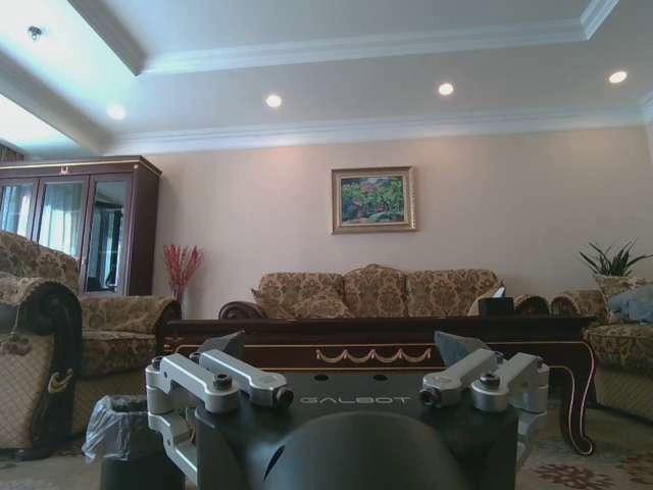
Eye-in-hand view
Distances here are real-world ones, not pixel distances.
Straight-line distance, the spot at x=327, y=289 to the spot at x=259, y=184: 53.4 in.
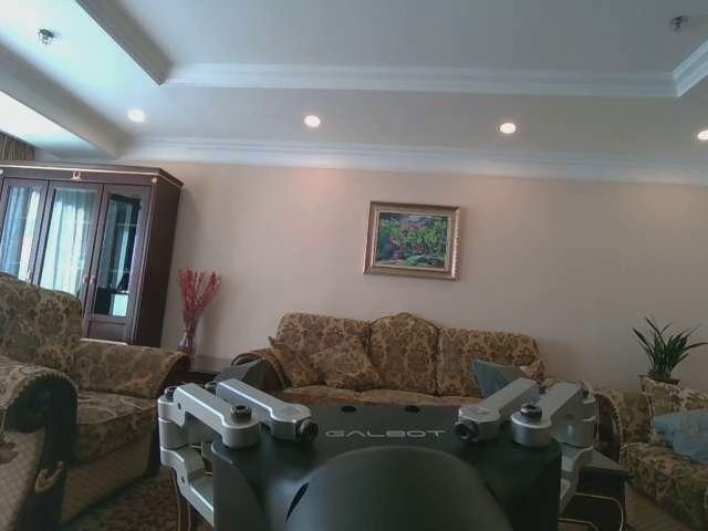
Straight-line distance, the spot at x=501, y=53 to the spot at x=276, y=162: 84.5 in.
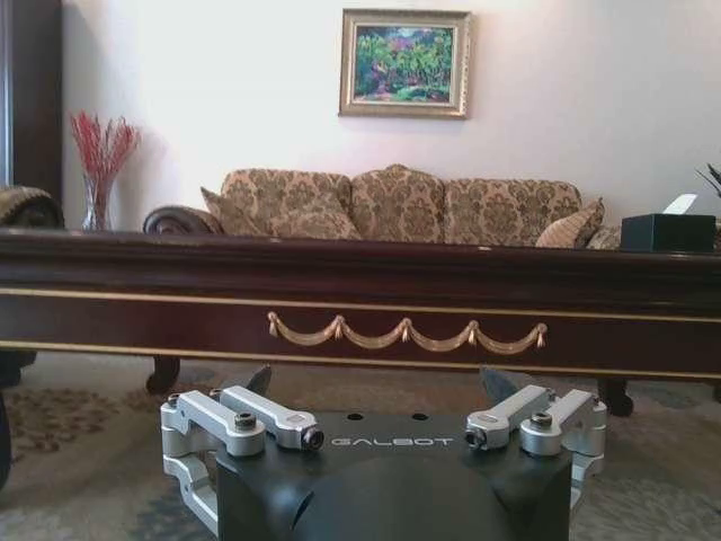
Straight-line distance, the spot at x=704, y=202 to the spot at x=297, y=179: 97.0 in.
